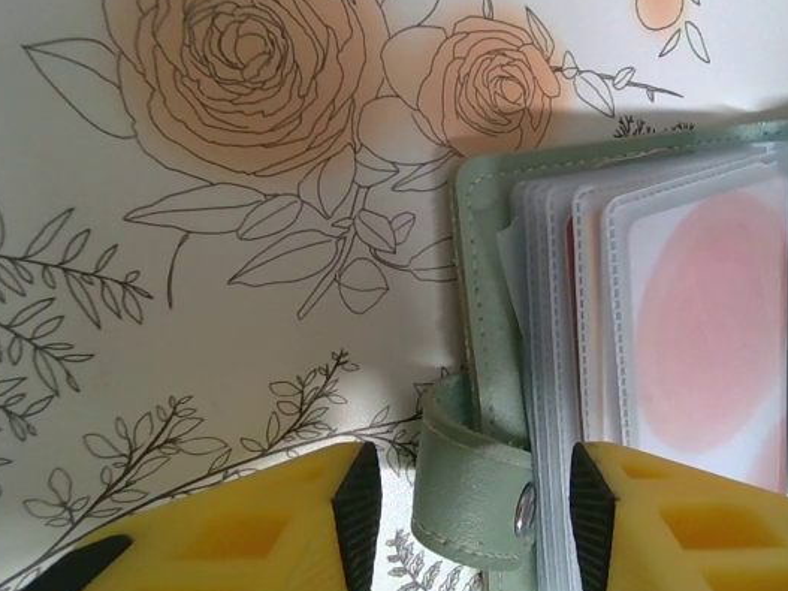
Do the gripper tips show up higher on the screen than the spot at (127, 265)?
No.
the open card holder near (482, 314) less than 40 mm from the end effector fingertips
Yes.
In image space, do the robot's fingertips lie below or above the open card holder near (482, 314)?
Below.
